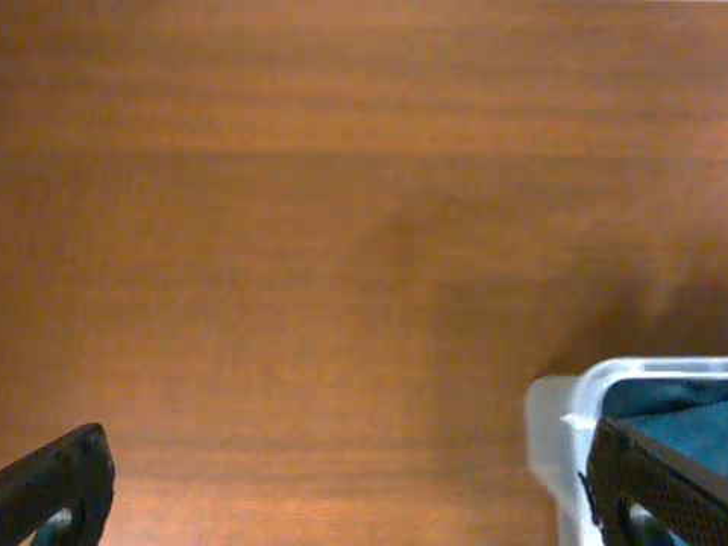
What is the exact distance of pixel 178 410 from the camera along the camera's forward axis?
0.383m

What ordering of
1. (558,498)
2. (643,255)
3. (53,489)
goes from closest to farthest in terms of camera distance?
(53,489) → (558,498) → (643,255)

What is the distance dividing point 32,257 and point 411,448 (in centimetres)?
34.5

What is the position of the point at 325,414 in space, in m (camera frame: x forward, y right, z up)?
(0.385, -0.030, -0.111)

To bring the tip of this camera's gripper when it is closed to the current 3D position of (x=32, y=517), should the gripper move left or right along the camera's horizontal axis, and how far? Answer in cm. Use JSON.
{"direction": "left", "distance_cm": 4.7}

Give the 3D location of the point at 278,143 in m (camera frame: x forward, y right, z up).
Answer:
(0.416, -0.073, 0.110)

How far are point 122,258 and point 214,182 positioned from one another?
0.098 meters

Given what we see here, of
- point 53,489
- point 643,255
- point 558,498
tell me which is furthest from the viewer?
point 643,255

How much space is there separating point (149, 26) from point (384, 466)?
424mm

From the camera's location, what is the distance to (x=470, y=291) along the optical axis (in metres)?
0.400

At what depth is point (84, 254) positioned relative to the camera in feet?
1.312

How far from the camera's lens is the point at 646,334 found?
39.7 cm

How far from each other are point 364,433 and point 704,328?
28.6 cm

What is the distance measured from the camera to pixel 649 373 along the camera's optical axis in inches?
10.41

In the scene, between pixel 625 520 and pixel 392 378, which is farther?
pixel 392 378

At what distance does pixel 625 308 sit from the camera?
400 mm

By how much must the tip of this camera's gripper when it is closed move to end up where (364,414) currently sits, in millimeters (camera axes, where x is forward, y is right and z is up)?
(290, 3, -77)

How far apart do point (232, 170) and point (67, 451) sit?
0.356 m

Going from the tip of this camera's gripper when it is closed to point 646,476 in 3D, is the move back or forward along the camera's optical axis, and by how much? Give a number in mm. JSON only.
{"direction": "back", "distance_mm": 17}

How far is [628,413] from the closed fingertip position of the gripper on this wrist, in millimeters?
267

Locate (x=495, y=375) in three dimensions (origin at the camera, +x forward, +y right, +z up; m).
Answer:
(0.391, 0.103, -0.081)

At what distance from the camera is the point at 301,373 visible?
389 millimetres

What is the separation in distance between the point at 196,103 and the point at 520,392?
0.360 metres

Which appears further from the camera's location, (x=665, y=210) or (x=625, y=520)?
(x=665, y=210)

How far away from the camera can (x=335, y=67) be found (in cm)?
42.6

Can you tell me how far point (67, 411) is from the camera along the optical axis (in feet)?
1.252
